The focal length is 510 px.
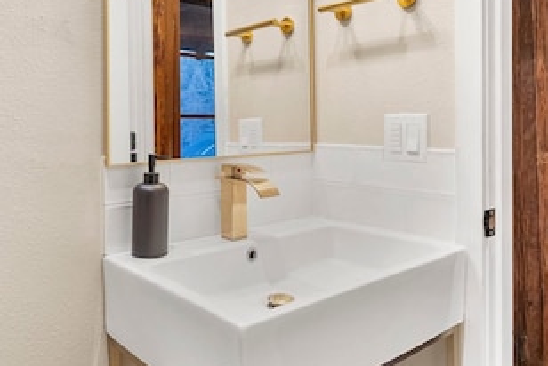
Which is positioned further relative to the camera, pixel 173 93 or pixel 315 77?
pixel 315 77

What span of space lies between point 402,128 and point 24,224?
90 centimetres

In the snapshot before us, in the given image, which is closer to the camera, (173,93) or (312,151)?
(173,93)

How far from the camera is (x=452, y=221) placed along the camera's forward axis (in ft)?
4.11

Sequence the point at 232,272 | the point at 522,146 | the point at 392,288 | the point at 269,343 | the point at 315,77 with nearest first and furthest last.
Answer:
the point at 269,343 → the point at 392,288 → the point at 232,272 → the point at 315,77 → the point at 522,146

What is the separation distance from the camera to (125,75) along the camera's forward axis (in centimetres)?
111

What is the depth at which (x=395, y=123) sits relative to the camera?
132 cm

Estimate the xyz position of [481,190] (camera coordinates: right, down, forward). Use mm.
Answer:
(463, 12, 1194)

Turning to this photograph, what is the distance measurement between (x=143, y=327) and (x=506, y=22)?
41.1 inches

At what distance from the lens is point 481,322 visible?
4.09 ft

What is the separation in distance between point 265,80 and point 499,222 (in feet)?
2.23

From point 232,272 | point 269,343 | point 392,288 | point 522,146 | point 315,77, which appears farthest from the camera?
point 522,146

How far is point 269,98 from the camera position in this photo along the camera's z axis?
1.42 metres

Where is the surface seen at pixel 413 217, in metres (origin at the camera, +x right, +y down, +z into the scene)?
(0.35, 0.08, 1.32)

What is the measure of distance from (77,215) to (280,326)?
0.51m

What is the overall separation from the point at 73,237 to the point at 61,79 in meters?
0.33

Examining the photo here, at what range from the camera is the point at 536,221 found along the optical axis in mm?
2537

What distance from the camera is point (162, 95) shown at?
3.94 feet

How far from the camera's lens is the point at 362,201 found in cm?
142

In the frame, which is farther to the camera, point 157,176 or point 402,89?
point 402,89

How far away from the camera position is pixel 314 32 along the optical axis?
151cm

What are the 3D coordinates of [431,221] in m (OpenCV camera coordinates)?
(0.38, 0.09, 1.29)

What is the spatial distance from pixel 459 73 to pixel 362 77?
28 cm
